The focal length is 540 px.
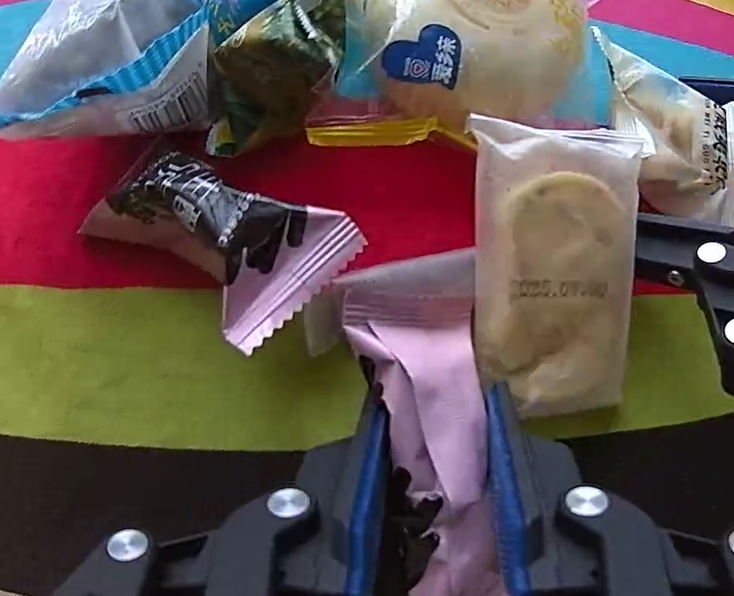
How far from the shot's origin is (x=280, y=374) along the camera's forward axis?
138 millimetres

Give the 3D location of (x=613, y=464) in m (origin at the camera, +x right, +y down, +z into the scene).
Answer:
(0.069, 0.049, 0.137)

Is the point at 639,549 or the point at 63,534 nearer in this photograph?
the point at 639,549

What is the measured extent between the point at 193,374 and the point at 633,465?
12.6 centimetres

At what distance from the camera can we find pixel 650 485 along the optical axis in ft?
0.444

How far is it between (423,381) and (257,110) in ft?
0.296

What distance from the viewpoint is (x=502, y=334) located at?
4.95 inches

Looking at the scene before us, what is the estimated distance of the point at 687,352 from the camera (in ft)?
0.497

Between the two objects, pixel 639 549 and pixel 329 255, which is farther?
pixel 329 255

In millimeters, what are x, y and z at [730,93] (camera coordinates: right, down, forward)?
(138, -79, 160)

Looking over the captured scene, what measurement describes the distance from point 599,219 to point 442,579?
0.091 meters

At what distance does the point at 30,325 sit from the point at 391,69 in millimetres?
127

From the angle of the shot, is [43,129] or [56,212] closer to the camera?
[43,129]

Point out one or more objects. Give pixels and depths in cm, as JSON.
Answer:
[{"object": "pink packet", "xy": [443, 447], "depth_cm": 10.2}, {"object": "striped cloth", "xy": [9, 307], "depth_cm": 13.5}]

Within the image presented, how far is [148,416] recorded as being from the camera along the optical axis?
131 millimetres

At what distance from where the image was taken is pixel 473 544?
0.320ft

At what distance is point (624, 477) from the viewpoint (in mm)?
136

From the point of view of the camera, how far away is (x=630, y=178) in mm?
120
